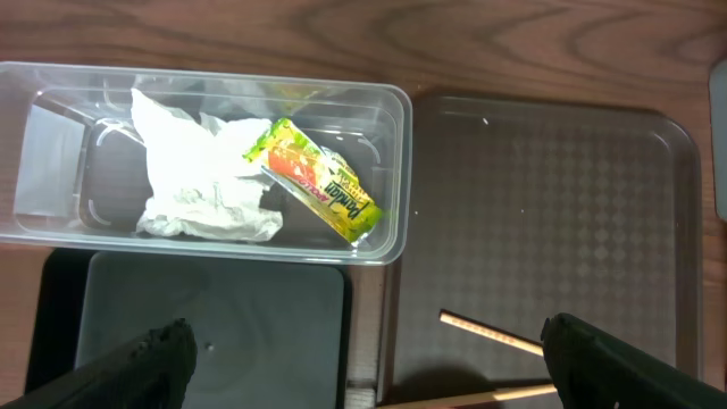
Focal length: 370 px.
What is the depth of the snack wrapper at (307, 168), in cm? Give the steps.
Physical span ≈ 13.1 cm
Edge pixels: (264, 134), (375, 222)
Span in pixels = √((375 - 264)² + (222 - 134)²) = 142 px
Distance from the camera = focal length × physical span / span in pixels = 370 × 13.1 / 142 = 34.1 cm
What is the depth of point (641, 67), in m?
0.387
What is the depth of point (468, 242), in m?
0.363
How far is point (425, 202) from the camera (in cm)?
36.7
